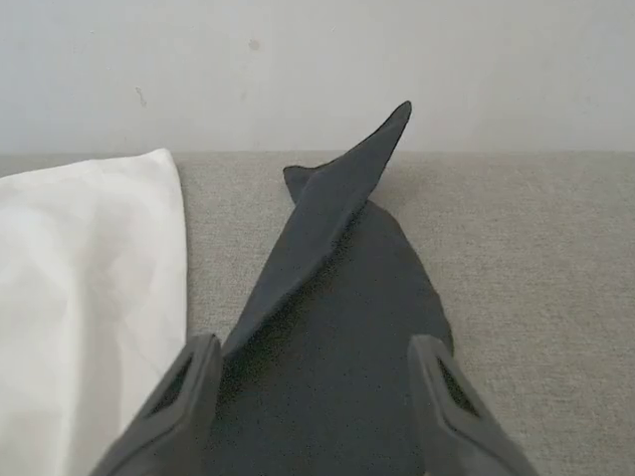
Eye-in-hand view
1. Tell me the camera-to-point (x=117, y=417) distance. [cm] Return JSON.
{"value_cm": 19}
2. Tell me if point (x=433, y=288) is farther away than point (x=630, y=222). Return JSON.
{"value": false}
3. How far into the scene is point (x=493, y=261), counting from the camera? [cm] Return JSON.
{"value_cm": 27}
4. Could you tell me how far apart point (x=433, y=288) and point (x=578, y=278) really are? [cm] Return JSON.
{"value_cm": 8}
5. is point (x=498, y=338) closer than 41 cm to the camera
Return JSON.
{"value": true}
